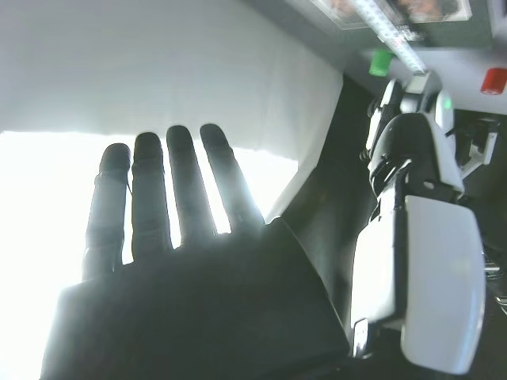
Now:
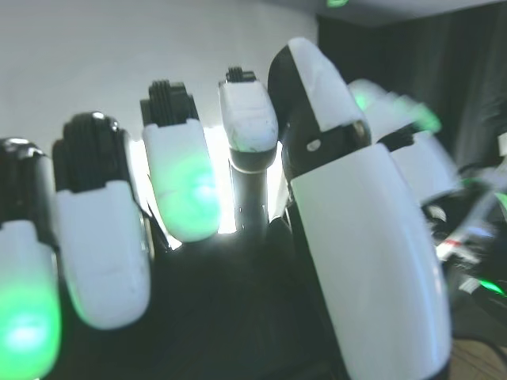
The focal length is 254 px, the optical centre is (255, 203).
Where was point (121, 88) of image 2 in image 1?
[151, 80]
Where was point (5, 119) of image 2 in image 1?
[9, 72]
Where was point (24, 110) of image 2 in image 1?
[36, 69]
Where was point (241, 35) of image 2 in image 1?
[277, 68]
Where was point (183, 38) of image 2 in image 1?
[226, 52]
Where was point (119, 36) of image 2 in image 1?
[167, 28]
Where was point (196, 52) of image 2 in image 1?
[234, 70]
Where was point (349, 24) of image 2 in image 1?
[365, 89]
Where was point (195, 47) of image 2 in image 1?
[234, 65]
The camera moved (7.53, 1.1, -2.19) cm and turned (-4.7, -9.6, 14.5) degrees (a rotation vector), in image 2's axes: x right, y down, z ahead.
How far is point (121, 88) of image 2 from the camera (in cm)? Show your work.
Same point in image 1: (151, 80)
Lens distortion: small
Without the rotation = (151, 80) rotated by (4.7, 9.6, -14.5) degrees = (166, 87)
Parallax in x = 166 - 121 = 45 px
Pixels from centre = 166 - 255 = -89 px
Depth = (focal length * move right - pixels from centre * move ahead) / parallax = (254 * 7.53 - (-89) * (-2.19)) / 45 = (1912.62 - 194.91) / 45 = 1717.71 / 45 = 38.2 cm
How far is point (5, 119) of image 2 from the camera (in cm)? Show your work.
Same point in image 1: (9, 72)
Lens distortion: too large to triangulate
Depth by eye ~ 31.1 cm
